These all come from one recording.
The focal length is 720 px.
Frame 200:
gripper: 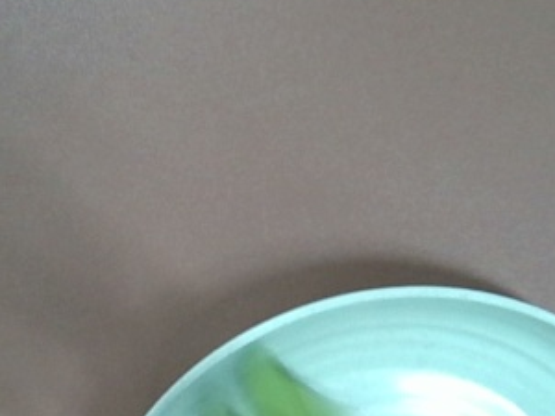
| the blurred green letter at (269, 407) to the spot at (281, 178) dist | 2.8 in |
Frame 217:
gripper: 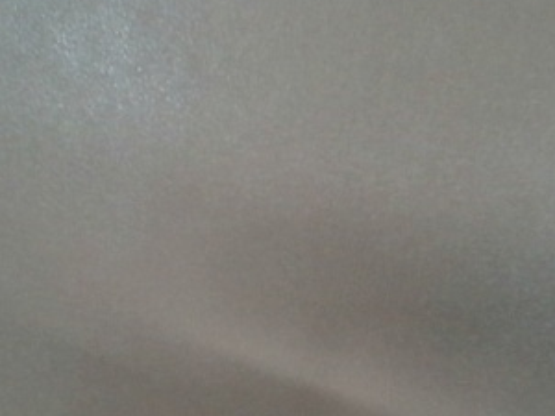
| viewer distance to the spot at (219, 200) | 6.7 in |
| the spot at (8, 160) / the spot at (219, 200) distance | 2.1 in |
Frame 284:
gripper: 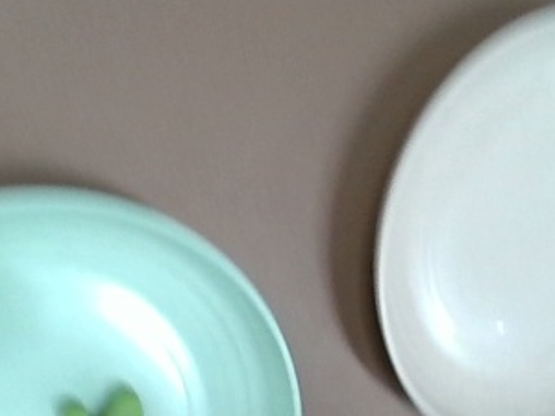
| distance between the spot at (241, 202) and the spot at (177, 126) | 1.5 in |
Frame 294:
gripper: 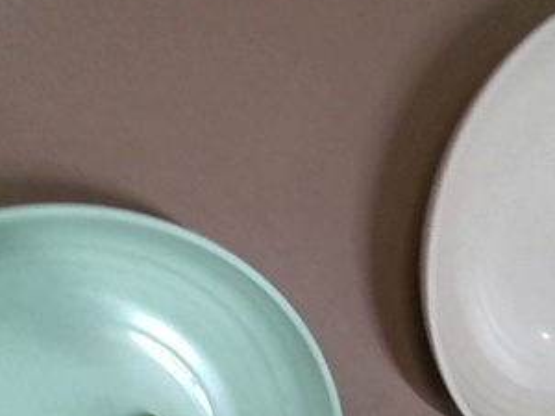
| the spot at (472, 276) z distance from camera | 11.5 in |
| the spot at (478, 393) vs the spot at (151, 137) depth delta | 1.9 in |
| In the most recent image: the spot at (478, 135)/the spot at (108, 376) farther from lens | The spot at (478, 135) |
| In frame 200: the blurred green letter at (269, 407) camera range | 8.6 in |
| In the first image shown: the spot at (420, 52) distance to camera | 9.0 in |
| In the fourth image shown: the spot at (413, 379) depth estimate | 11.5 in |
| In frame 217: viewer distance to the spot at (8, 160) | 6.8 in |
